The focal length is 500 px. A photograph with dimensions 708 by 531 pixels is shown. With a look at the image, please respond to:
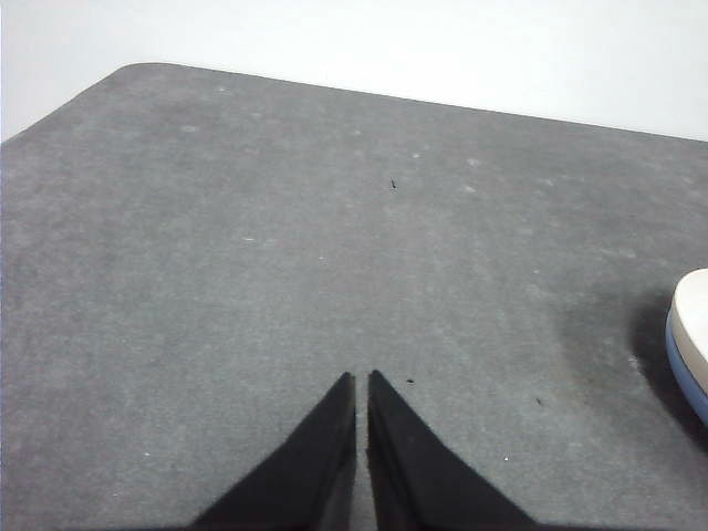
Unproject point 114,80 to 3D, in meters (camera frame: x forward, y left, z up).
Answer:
(0.601, 0.295, 0.221)

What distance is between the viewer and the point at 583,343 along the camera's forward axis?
12.83 inches

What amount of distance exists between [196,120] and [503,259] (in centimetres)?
35.6

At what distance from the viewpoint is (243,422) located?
0.793ft

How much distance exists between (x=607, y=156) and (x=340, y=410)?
63.4 cm

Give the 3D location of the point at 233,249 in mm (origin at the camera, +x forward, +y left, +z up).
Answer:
(356, 91, 12)

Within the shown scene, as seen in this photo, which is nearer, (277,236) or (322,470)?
(322,470)

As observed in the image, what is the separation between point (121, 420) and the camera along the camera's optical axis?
23.4 cm

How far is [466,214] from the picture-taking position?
451mm

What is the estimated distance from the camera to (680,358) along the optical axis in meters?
0.28

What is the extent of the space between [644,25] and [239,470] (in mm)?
733

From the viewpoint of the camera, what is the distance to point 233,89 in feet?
2.10

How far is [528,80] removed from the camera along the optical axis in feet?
2.30

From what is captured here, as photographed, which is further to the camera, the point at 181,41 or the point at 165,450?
the point at 181,41

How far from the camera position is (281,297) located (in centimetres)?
32.1

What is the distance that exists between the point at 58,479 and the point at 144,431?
0.121 ft

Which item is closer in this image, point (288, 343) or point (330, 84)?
point (288, 343)
